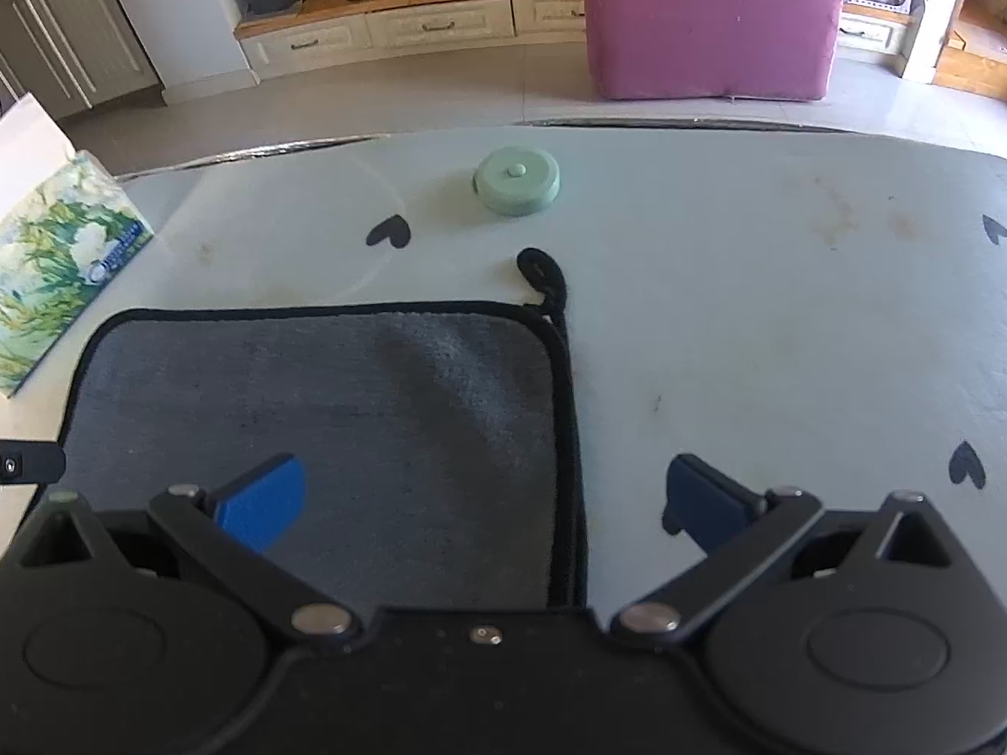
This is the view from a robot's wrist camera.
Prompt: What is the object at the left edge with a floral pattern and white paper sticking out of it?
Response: A pack of tissues

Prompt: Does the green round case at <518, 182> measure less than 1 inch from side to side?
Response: No.

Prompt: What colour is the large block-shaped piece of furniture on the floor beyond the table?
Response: It is a pinkish purple.

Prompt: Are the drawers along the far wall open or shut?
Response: Shut

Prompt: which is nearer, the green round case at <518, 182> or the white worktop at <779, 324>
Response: white worktop

